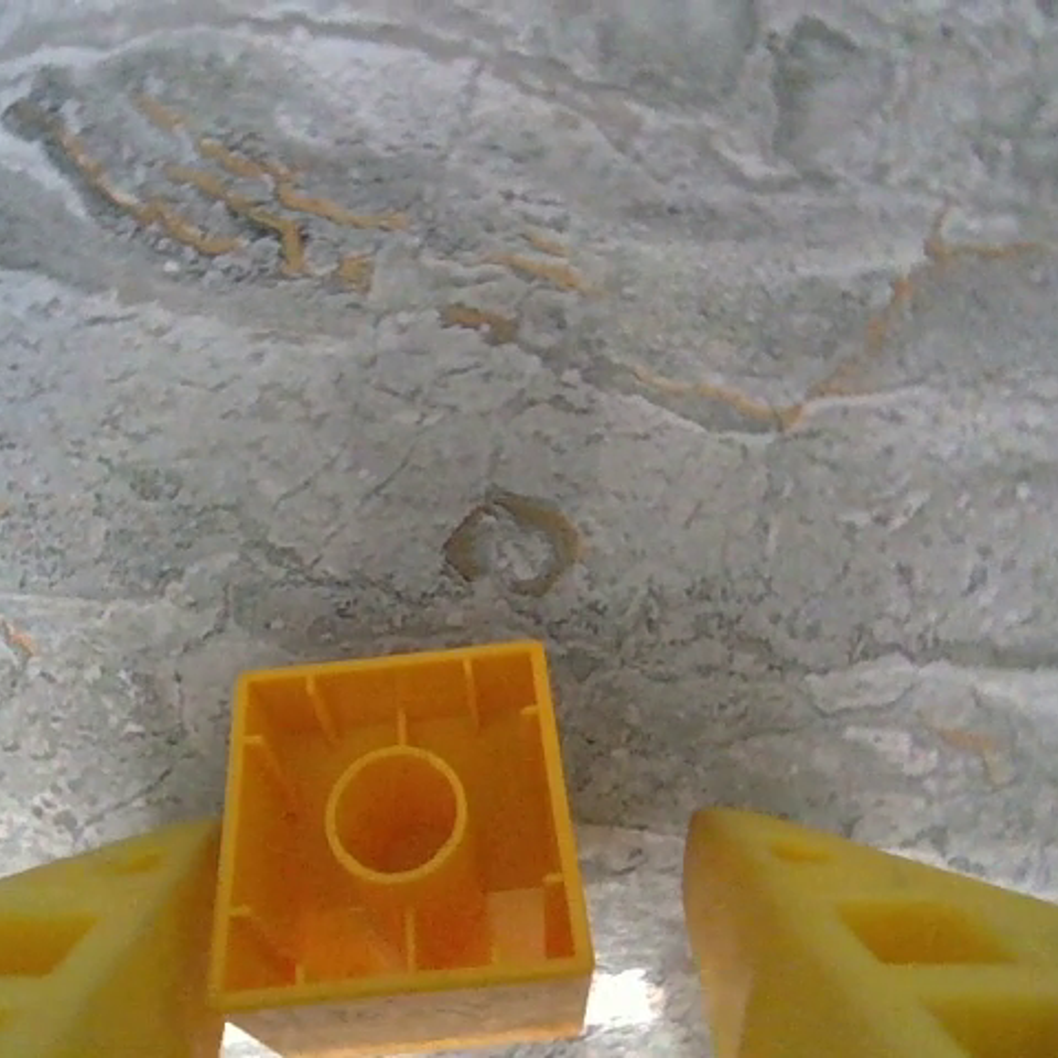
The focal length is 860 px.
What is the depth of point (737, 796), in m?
0.10
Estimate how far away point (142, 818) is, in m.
0.10
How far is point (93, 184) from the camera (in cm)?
9.0
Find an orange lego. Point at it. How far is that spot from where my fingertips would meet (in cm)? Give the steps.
Where the fingertips would meet: pixel (466, 855), depth ≈ 9.3 cm
Orange lego: pixel (402, 909), depth ≈ 8.0 cm
Ahead = object depth - fingertip depth = 8.0 - 9.3 = -1.3 cm
Right of the fingertips ≈ -0.6 cm
Down from the fingertips ≈ 0.0 cm
Distance = sqrt(ahead^2 + right^2 + down^2) = sqrt((-1.3)^2 + (-0.6)^2 + 0.0^2) = 1.4 cm
